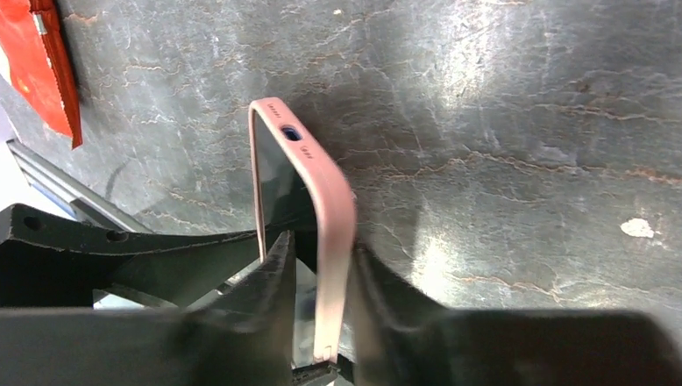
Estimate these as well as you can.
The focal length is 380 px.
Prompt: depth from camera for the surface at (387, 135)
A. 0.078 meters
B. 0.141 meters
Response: B

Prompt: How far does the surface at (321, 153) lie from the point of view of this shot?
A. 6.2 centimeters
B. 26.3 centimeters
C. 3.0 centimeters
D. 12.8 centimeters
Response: D

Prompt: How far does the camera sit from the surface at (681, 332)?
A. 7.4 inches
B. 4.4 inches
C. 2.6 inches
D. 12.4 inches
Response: B

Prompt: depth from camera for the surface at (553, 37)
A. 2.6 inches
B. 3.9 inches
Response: B

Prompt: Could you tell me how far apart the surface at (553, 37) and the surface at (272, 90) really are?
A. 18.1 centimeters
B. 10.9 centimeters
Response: B

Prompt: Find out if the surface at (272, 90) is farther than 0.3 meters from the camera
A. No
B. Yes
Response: A

